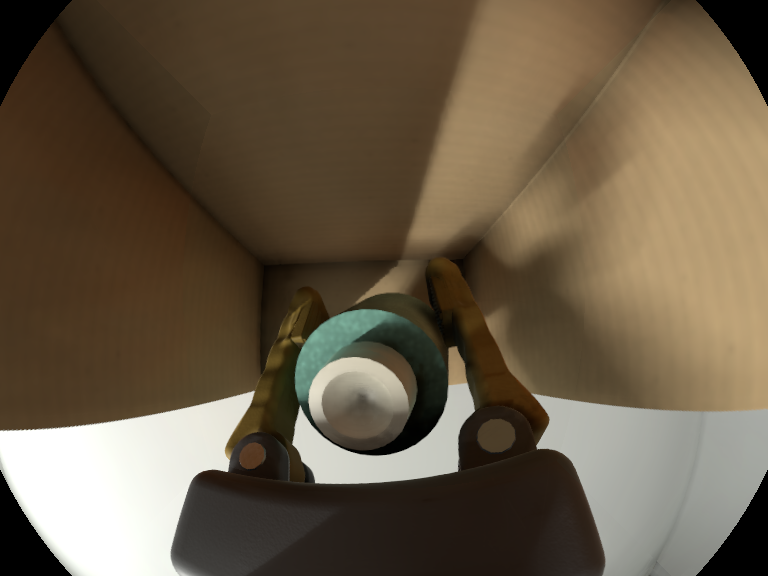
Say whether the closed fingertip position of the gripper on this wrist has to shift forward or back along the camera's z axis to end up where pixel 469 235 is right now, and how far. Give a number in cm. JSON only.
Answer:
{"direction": "forward", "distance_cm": 4.5}

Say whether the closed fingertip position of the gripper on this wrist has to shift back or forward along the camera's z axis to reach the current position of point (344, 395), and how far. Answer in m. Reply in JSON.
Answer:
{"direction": "back", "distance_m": 0.074}

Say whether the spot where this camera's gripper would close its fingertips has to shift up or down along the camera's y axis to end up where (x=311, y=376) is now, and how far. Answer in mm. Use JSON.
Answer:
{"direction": "down", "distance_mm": 23}

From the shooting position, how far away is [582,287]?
85mm

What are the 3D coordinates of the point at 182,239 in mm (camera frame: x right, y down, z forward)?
(-104, -25, 102)

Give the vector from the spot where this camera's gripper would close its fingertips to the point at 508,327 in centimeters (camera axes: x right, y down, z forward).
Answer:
(8.5, 2.0, 1.4)

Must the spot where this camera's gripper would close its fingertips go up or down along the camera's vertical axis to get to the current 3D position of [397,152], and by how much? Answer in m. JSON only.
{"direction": "up", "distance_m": 0.063}

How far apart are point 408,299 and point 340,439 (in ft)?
0.278

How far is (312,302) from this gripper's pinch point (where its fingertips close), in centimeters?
3.3

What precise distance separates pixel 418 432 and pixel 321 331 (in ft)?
0.142

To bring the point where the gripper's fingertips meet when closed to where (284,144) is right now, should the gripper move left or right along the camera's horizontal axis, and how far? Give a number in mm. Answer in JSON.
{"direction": "left", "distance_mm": 36}

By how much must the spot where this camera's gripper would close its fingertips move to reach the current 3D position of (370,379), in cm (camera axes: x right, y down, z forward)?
(0.1, 1.7, -7.7)

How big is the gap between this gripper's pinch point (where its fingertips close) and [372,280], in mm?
86

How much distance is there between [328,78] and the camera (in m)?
0.061

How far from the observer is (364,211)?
0.476 feet

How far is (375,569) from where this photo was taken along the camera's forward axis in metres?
0.021

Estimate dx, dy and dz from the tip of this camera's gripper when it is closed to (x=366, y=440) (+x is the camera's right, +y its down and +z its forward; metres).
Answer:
(0.000, 0.033, -0.080)

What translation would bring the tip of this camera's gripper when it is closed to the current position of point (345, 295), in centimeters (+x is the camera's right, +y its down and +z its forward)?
(-2.8, 0.1, 8.1)

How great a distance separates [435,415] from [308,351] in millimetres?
44

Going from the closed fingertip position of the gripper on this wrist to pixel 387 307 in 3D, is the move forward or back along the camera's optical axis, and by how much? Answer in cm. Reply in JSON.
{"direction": "back", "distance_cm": 5.2}
